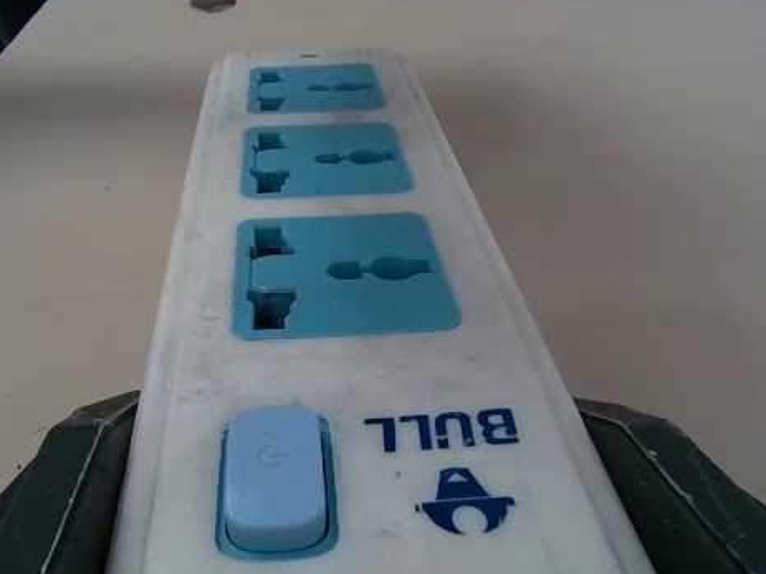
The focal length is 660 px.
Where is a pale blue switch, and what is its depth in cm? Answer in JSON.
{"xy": [275, 502], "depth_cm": 6.6}
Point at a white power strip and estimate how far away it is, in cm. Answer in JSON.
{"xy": [371, 310], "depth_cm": 9.1}
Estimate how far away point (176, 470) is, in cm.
7.2
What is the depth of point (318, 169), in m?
0.124
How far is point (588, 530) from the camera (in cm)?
6.5
